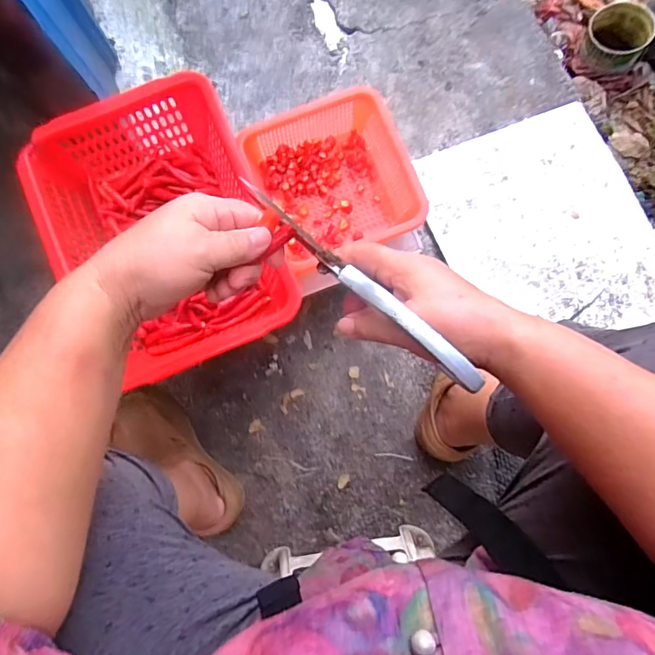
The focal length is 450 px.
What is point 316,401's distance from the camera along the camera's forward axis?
0.733 m

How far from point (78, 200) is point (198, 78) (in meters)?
0.195

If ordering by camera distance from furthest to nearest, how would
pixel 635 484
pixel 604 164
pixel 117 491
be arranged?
pixel 604 164, pixel 117 491, pixel 635 484

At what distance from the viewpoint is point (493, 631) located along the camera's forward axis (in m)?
0.208

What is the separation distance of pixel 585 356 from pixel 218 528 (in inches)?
23.15

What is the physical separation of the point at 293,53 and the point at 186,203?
2.231 feet

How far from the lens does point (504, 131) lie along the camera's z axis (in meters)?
0.806

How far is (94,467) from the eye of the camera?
0.869 feet

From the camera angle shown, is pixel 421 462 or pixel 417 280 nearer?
pixel 417 280

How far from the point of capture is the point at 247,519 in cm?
71.1

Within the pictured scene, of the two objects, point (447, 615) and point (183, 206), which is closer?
point (447, 615)

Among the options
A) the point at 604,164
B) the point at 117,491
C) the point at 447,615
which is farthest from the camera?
the point at 604,164

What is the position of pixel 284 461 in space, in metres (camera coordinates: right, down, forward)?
(-0.068, 0.210, 0.723)

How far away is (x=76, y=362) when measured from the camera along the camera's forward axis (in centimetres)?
23.9

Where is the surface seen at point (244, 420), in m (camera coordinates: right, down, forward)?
(-0.133, 0.148, 0.726)

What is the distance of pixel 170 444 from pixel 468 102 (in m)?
0.775

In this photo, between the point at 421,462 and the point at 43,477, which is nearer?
the point at 43,477

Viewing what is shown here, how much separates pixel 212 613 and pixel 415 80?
0.856 m

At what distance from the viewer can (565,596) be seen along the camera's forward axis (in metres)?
0.231

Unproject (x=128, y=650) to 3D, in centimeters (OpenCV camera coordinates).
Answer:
(-12.9, 20.8, 29.7)

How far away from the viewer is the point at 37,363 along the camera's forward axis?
0.767 ft

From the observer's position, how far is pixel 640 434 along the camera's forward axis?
24.0 centimetres

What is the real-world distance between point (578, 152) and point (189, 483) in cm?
83.4
